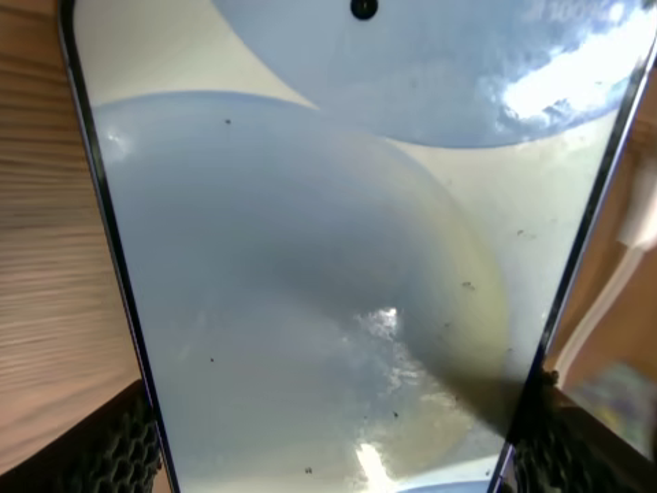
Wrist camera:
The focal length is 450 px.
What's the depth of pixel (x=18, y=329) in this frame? Around 7.3 inches
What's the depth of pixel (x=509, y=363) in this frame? Around 3.3 inches
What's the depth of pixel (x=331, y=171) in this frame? Around 2.6 inches
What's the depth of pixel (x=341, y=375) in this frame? Around 3.3 inches
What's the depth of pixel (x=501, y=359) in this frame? Around 3.2 inches
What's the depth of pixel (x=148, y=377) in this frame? Around 3.2 inches
